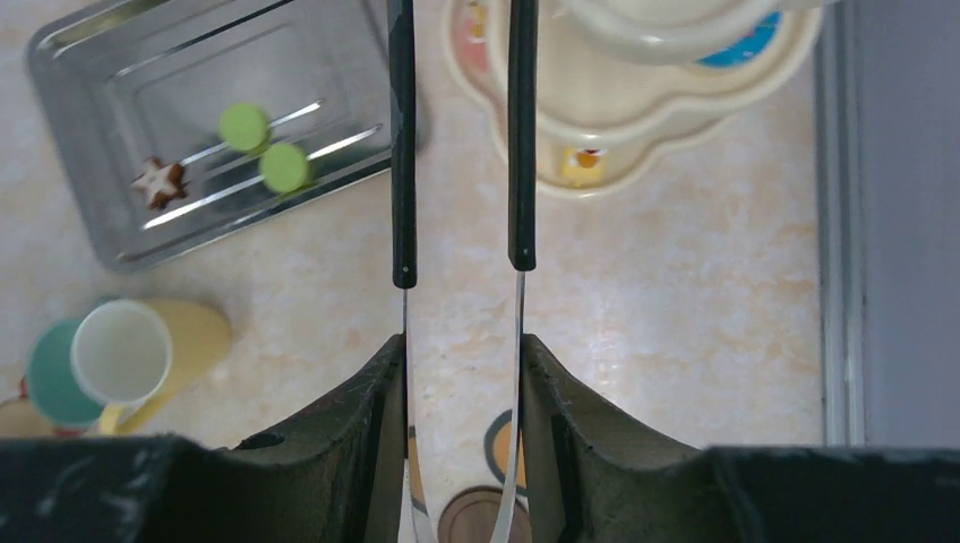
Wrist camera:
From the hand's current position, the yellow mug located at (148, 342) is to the left.
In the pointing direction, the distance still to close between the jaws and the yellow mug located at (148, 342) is 0.141 metres.
